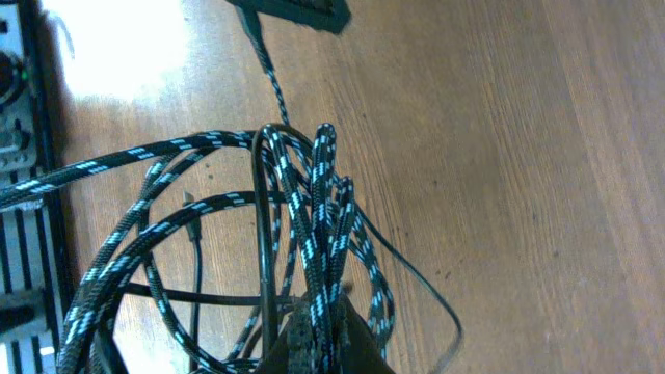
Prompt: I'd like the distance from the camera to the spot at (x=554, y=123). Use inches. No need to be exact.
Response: about 15 inches

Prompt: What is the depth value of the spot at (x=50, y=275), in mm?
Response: about 351 millimetres

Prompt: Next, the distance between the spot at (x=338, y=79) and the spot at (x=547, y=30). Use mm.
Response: about 263 millimetres

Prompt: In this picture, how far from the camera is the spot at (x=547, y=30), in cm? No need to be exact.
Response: about 41 centimetres

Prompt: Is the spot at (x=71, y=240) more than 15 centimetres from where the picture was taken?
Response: yes

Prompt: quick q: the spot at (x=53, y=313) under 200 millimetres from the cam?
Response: no

